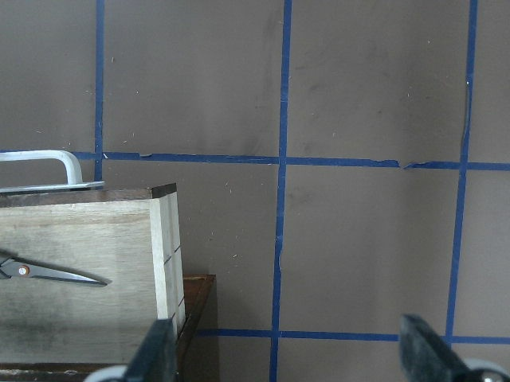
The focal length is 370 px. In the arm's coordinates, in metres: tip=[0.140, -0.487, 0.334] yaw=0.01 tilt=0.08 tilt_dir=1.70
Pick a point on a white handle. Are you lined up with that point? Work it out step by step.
White handle: at (73, 163)
Spot straight below the gripper: (270, 229)
Gap right in the image ≈ -0.236 m
Gap up in the image ≈ 0.090 m
Image right, in the arm's axes = (cos(yaw), sin(yaw)) = (cos(0.01), sin(0.01)) = (1.000, 0.010)
Image up, in the arm's axes = (-sin(yaw), cos(yaw)) = (-0.010, 1.000)
Move = gap right * image right + gap up * image up = -0.236 * (1.000, 0.010) + 0.090 * (-0.010, 1.000) = (-0.237, 0.088) m
New position = tip + move = (0.140, -0.487) + (-0.237, 0.088) = (-0.097, -0.399) m
Length of the move = sqrt((-0.237)^2 + 0.088^2) = 0.253 m
Lined up (within 0.02 m)? 0.253 >= 0.02, so no
